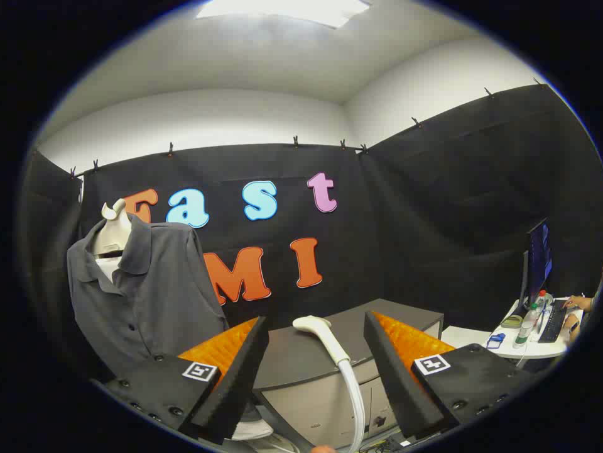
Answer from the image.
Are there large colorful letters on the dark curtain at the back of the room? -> Yes, large colorful letters are attached to the dark curtain.
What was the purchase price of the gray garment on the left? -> The purchase price of the garment cannot be determined from the photo.
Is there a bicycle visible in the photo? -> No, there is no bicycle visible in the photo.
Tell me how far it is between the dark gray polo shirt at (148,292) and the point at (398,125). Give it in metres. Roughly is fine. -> 2.0 m
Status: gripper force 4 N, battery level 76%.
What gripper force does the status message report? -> The status message reports a gripper force of 4 N.
